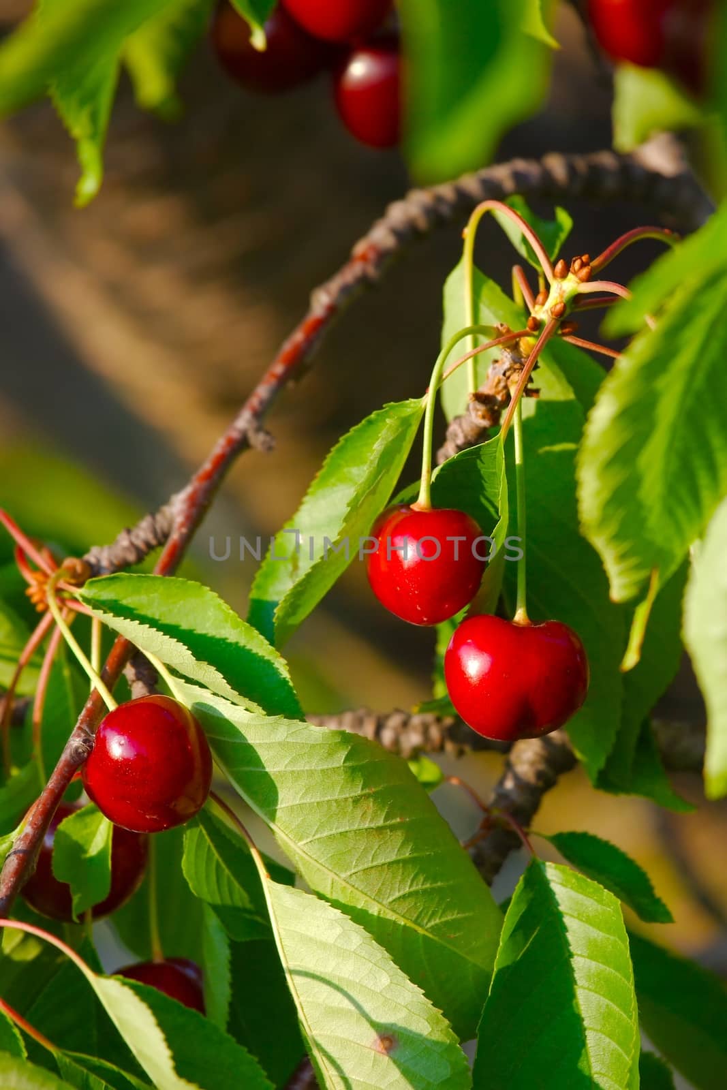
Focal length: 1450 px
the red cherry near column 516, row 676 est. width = 23 mm.
